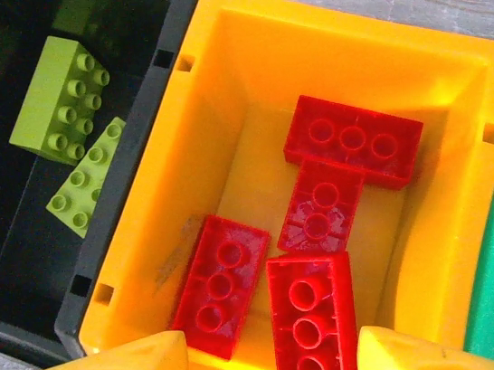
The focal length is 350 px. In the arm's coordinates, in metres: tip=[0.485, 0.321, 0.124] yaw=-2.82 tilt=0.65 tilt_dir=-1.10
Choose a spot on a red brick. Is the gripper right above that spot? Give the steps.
Red brick: at (308, 329)
Going straight down, the gripper lands at: (289, 321)
Error right in the picture ≈ 0.009 m
Error up in the picture ≈ -0.004 m
Picture right, in the arm's axes = (cos(yaw), sin(yaw)) = (cos(-2.82), sin(-2.82)) = (-0.949, -0.316)
Picture up, in the arm's axes = (-sin(yaw), cos(yaw)) = (0.316, -0.949)
Move = error right × picture right + error up × picture up = 0.009 × (-0.949, -0.316) + (-0.004) × (0.316, -0.949) = (-0.010, 0.001) m
Target = tip + move = (0.485, 0.321) + (-0.010, 0.001) = (0.475, 0.322) m
Distance to move = √((-0.010)² + 0.001²) = 0.010 m
Lined up (within 0.02 m)? 0.010 < 0.02, so yes
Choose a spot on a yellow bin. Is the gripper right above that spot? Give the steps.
Yellow bin: at (449, 76)
Going straight down, the gripper lands at: (289, 321)
Error right in the picture ≈ 0.067 m
Error up in the picture ≈ 0.093 m
Picture right, in the arm's axes = (cos(yaw), sin(yaw)) = (cos(-2.82), sin(-2.82)) = (-0.949, -0.316)
Picture up, in the arm's axes = (-sin(yaw), cos(yaw)) = (0.316, -0.949)
Move = error right × picture right + error up × picture up = 0.067 × (-0.949, -0.316) + 0.093 × (0.316, -0.949) = (-0.034, -0.109) m
Target = tip + move = (0.485, 0.321) + (-0.034, -0.109) = (0.451, 0.212) m
Distance to move = √((-0.034)² + (-0.109)²) = 0.114 m
Lined up (within 0.02 m)? 0.114 ≥ 0.02, so no
